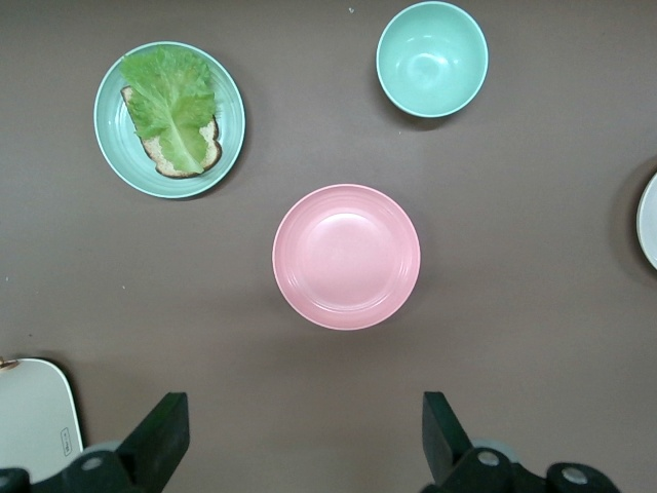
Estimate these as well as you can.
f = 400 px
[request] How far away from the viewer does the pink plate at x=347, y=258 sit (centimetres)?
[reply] 55.4
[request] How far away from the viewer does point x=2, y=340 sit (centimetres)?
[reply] 58.0
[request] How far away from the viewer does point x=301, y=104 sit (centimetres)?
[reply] 53.6
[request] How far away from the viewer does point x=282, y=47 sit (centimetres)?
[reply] 52.9
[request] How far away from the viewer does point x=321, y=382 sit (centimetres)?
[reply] 57.6
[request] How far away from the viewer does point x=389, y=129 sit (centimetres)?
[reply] 53.8
